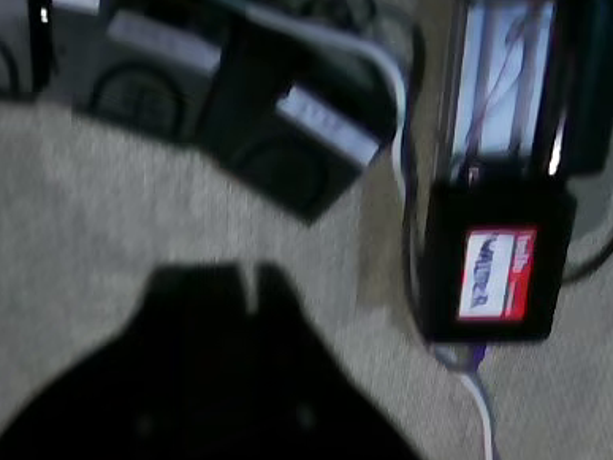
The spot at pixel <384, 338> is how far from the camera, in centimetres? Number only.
78.3
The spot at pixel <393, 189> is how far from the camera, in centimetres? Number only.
72.3
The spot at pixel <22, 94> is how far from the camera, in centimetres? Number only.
62.2
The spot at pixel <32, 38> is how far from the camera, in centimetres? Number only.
60.6
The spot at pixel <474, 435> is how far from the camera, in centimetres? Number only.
84.7
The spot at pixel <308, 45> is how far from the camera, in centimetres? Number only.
63.3
